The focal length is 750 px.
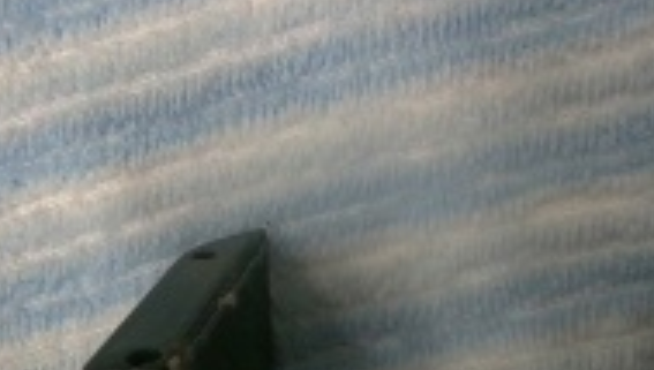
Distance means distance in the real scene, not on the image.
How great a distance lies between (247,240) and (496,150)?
33 mm

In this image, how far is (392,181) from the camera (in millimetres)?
96

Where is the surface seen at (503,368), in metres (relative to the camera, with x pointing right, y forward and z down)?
(0.023, 0.096, 0.024)

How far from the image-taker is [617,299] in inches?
3.67

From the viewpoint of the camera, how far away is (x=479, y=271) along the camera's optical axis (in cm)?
9.5

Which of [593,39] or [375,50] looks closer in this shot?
[593,39]

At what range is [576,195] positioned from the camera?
0.093m

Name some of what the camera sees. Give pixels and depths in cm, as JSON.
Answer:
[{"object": "towel", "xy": [493, 63], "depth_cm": 10.1}]

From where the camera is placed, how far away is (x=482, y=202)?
0.310ft

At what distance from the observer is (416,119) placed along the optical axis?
95 millimetres

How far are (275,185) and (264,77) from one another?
0.014m

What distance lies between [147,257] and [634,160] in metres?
0.064

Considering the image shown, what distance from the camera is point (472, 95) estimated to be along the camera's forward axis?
0.314 ft

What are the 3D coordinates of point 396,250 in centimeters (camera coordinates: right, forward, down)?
(0.9, 9.7, 0.9)

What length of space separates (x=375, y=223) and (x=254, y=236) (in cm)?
1.5

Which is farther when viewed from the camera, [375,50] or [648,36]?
[375,50]

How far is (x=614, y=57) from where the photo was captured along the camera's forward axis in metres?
0.092
